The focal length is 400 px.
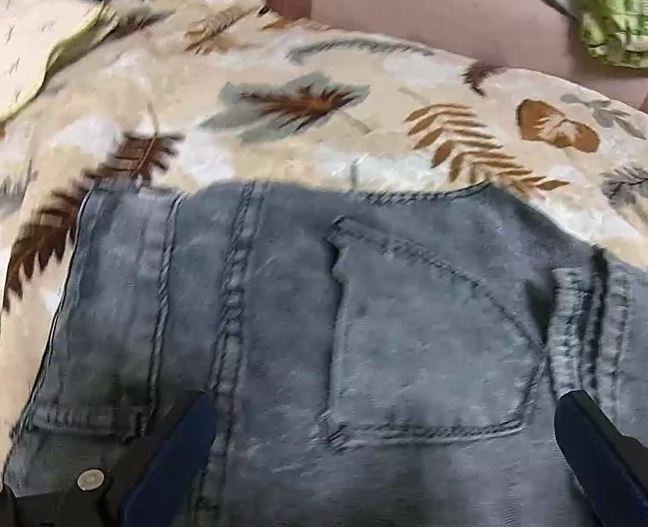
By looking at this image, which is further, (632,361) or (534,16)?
(534,16)

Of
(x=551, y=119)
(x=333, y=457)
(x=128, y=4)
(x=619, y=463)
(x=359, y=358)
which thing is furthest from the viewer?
(x=128, y=4)

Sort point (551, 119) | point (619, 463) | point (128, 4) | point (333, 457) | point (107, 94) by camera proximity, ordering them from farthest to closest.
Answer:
1. point (128, 4)
2. point (551, 119)
3. point (107, 94)
4. point (333, 457)
5. point (619, 463)

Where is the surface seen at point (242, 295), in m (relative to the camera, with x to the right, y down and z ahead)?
(-0.037, 0.014, 0.181)

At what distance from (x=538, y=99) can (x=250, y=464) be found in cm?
54.4

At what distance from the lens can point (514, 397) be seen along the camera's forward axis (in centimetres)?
18.2

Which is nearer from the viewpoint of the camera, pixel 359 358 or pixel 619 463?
pixel 619 463

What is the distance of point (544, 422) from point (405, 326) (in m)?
0.091

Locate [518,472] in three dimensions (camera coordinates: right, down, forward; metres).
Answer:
(0.086, 0.096, 0.151)

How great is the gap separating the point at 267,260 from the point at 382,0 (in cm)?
54.1

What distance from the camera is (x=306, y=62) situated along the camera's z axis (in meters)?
0.422

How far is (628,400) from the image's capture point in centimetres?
17.7

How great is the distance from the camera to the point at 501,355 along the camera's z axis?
0.198 meters

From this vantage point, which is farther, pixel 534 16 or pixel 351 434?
pixel 534 16

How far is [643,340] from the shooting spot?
192 millimetres

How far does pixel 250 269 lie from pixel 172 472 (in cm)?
11.4

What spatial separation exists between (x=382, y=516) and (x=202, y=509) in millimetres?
67

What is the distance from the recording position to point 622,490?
2.26 inches

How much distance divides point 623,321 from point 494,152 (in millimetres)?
212

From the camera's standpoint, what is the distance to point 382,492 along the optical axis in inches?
5.33

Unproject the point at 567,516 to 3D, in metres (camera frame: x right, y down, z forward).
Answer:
(0.107, 0.117, 0.132)

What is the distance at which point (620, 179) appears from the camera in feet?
1.204

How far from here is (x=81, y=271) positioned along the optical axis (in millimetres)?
189
